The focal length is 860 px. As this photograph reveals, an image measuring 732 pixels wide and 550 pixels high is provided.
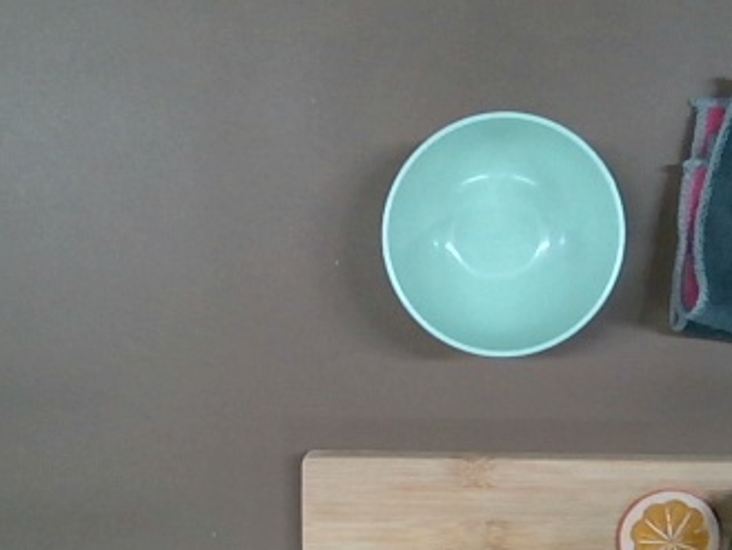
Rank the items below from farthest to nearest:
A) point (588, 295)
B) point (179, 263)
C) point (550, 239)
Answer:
point (179, 263) → point (550, 239) → point (588, 295)

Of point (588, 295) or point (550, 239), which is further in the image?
point (550, 239)

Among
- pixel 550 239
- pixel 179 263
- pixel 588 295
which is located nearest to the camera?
pixel 588 295

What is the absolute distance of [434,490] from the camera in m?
0.475

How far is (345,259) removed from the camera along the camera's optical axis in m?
0.484

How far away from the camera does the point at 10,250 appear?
499 millimetres

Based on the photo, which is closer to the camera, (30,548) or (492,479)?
(492,479)

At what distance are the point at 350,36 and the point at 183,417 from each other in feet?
0.758

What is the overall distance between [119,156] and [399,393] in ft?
0.663

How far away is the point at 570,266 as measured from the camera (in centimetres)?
44.7

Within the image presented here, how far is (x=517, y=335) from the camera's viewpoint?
44.1cm

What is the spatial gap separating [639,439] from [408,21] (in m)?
0.264

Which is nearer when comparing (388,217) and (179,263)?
(388,217)

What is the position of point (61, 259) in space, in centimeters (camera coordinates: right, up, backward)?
(-16.9, 0.8, -49.7)

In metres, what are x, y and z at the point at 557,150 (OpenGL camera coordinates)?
(0.095, 0.061, -0.428)

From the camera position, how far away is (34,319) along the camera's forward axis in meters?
0.500

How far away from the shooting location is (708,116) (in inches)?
17.93

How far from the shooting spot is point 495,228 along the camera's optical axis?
46.3 centimetres

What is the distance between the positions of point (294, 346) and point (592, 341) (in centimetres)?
16.8

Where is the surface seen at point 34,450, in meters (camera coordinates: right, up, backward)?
(-0.191, -0.102, -0.505)

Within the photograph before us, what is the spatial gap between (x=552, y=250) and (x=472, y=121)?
0.085 meters

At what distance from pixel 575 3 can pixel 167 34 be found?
21.9 centimetres

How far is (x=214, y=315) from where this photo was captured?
0.492 m
